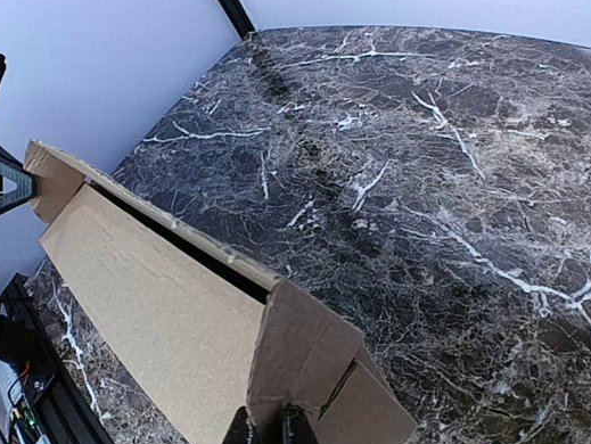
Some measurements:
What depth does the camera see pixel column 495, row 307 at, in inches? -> 11.0 in.
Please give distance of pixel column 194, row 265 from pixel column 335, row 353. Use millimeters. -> 87 mm.
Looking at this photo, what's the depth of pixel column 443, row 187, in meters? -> 0.366 m.
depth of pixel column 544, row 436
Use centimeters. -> 20.7 cm.
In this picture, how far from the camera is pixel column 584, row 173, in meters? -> 0.307 m.
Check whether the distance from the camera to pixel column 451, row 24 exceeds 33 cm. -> Yes.
